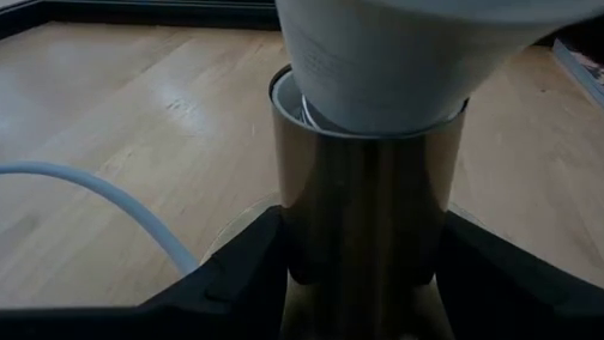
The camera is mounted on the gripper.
Prompt: the depth at the spot at <314, 297>? A rough figure will do.
Response: Maybe 9 centimetres.

Prompt: the depth at the spot at <10, 205>? A rough figure will do.
Response: Maybe 17 centimetres.

Prompt: the depth at the spot at <91, 31>? A rough figure will do.
Response: Maybe 37 centimetres.

Prompt: the depth at the spot at <185, 49>? A rough figure will do.
Response: Maybe 32 centimetres.

